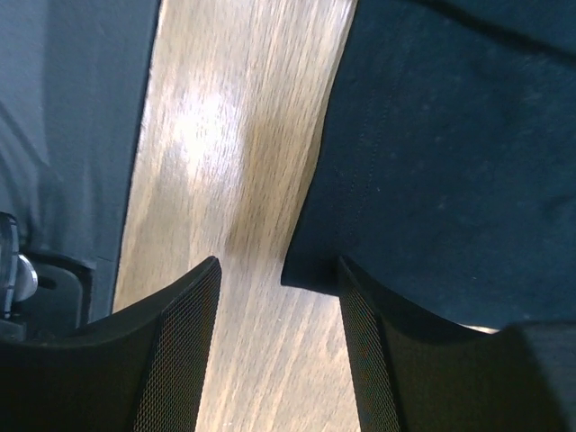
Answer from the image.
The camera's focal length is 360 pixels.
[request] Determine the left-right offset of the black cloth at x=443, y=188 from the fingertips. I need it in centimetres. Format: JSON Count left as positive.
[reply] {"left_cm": -6.8}
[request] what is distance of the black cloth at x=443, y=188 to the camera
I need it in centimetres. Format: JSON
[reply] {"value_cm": 14.4}
